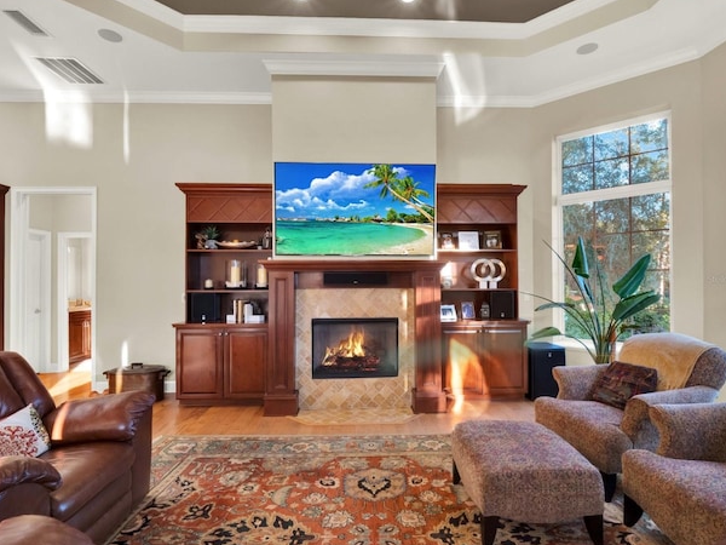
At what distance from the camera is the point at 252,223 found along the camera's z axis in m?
4.75

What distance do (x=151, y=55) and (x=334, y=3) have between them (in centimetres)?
201

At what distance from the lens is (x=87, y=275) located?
7.62m

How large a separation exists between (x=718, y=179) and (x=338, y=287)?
13.0 feet

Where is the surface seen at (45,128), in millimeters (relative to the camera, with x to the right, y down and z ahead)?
(-3998, -1803, 5000)

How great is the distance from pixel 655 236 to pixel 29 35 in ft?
22.5

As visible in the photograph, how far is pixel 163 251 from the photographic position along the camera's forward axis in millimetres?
4978

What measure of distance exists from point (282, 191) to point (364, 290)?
4.65ft

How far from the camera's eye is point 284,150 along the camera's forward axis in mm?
4316

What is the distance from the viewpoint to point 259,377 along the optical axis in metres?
4.45

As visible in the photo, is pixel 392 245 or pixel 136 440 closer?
pixel 136 440

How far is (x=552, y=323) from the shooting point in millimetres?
4994

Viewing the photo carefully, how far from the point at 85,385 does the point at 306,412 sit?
10.9ft

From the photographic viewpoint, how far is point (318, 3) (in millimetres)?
3782

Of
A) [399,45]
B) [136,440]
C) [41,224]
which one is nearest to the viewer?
[136,440]

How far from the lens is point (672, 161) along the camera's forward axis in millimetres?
4225

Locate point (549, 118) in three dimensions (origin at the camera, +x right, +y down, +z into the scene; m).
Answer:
(2.40, -1.98, 5.06)

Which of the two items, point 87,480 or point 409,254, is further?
point 409,254

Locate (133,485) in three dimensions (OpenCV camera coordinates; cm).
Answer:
(-137, 127, 234)

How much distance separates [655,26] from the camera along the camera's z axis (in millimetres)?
3762

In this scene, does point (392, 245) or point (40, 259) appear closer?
point (392, 245)

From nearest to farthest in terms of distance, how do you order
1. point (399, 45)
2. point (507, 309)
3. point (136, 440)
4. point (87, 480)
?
point (87, 480) → point (136, 440) → point (399, 45) → point (507, 309)

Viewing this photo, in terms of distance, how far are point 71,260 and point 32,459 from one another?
6.99 m
